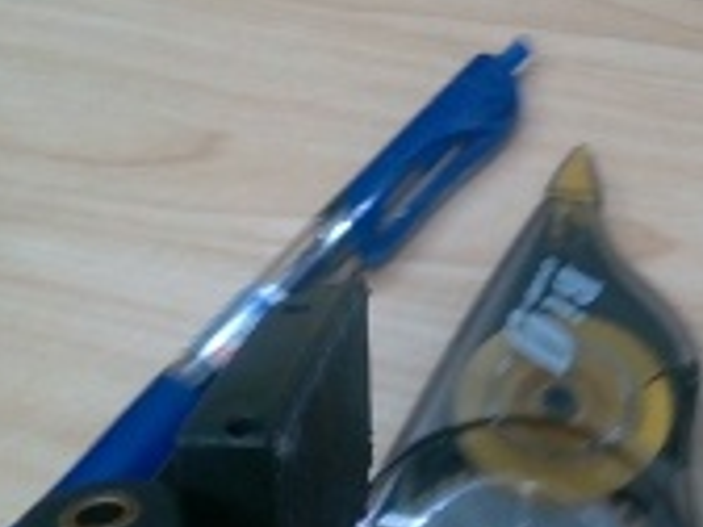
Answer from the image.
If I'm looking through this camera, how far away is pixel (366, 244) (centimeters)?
Depth: 16.1cm.
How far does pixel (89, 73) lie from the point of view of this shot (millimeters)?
Depth: 216mm.
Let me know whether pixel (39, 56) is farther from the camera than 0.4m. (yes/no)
no
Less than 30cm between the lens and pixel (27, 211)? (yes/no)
yes
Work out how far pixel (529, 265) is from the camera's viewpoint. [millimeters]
141mm, roughly.
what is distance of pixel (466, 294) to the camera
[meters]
The camera is 0.158m from pixel (466, 294).
